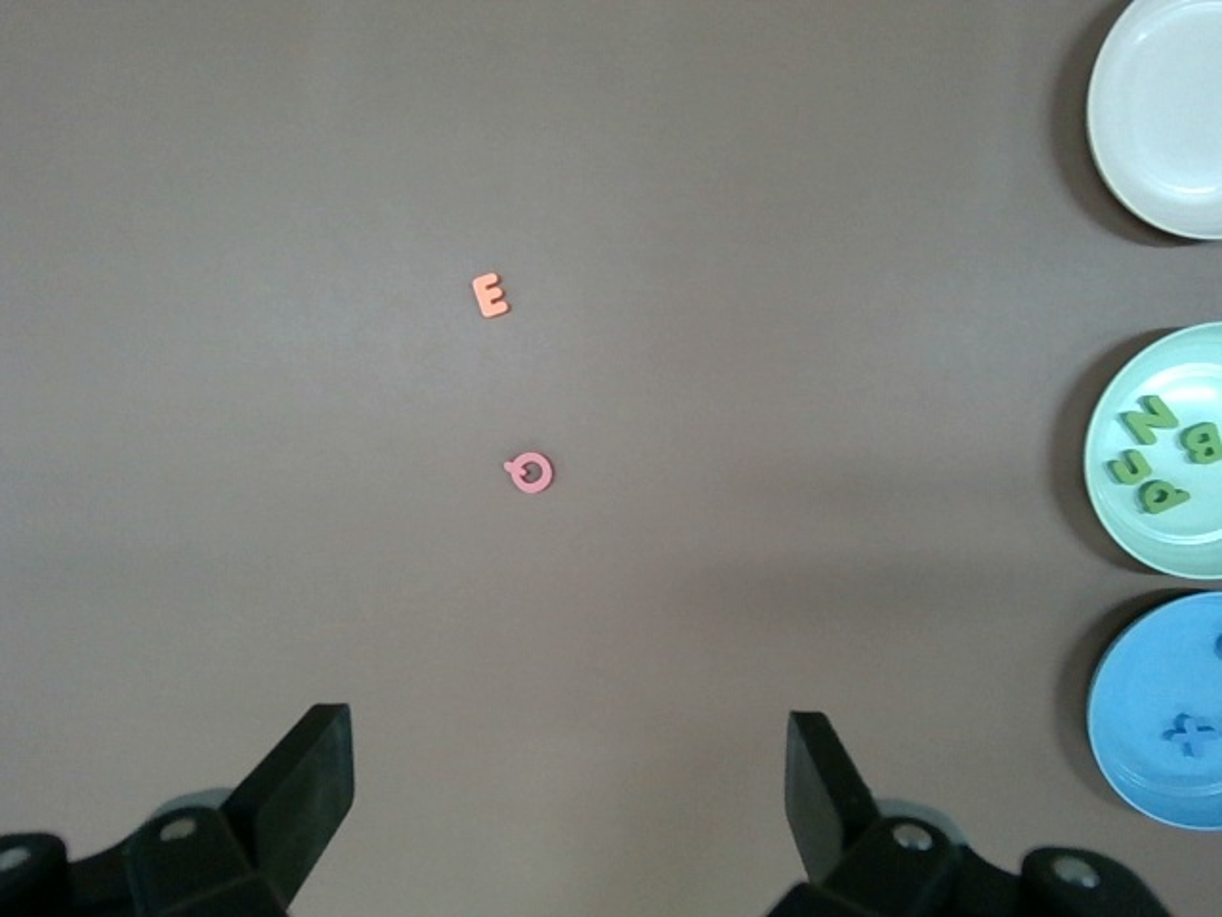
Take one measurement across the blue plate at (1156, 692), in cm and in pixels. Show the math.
Physical size ≈ 17.0 cm
Edge pixels: (1154, 612), (1154, 818)
Apparent size = 818 − 612 = 206 px
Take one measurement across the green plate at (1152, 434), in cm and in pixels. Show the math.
Physical size ≈ 17.2 cm
Edge pixels: (1153, 344), (1153, 566)
Apparent size = 566 − 344 = 222 px
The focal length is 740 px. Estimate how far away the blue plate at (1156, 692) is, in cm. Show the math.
Distance from the camera = focal length × physical size ÷ apparent size = 740 × 17.0 ÷ 206 = 61.1 cm
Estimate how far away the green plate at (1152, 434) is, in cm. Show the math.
Distance from the camera = focal length × physical size ÷ apparent size = 740 × 17.2 ÷ 222 = 57.3 cm
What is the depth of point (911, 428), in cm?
58.9
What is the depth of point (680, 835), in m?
0.63
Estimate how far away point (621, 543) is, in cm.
60.6
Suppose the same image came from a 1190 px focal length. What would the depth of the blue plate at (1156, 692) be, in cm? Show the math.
Distance from the camera = focal length × physical size ÷ apparent size = 1190 × 17.0 ÷ 206 = 98.2 cm
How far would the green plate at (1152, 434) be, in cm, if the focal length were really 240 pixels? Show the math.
Distance from the camera = focal length × physical size ÷ apparent size = 240 × 17.2 ÷ 222 = 18.6 cm
